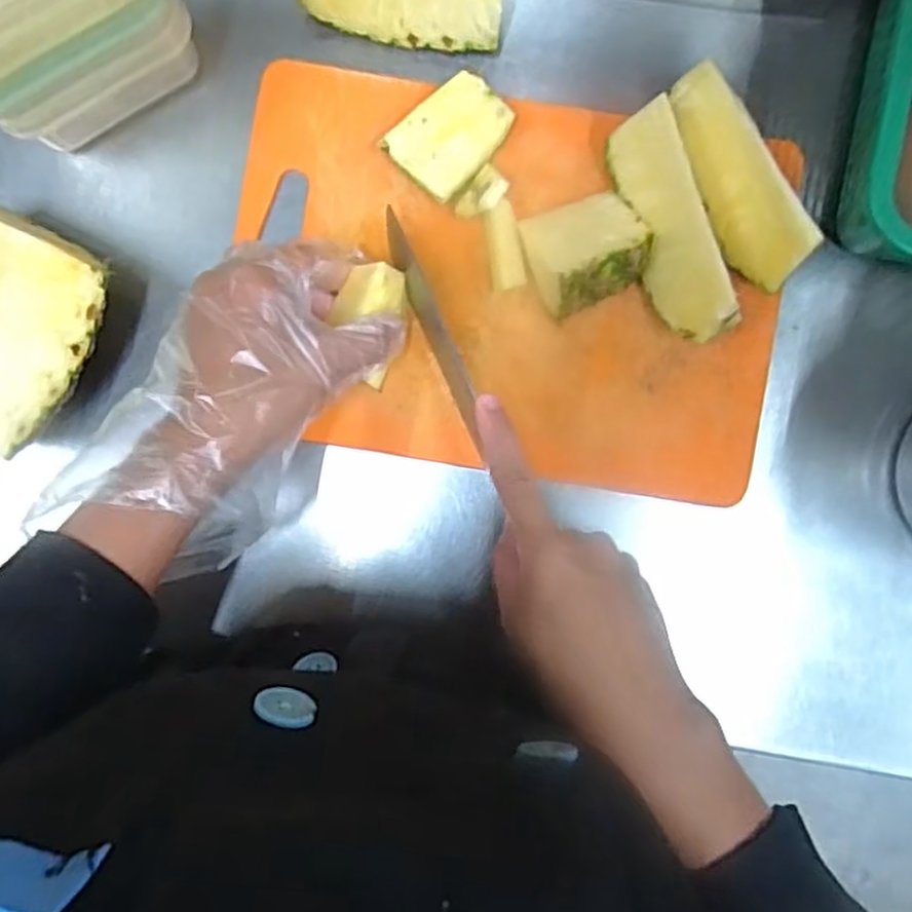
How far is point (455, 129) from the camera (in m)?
0.399
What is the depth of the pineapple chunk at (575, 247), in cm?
39.5
